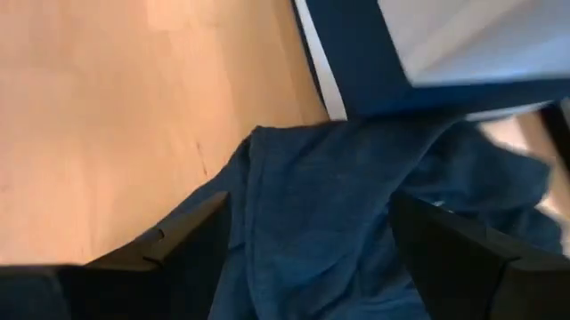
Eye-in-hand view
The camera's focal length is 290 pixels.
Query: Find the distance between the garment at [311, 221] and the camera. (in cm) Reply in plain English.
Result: Roughly 14.6 centimetres.
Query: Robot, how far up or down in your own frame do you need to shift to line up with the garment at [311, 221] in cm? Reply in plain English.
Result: About 2.5 centimetres down.
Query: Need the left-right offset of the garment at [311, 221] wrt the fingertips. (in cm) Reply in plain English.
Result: 0.4 centimetres right, approximately.
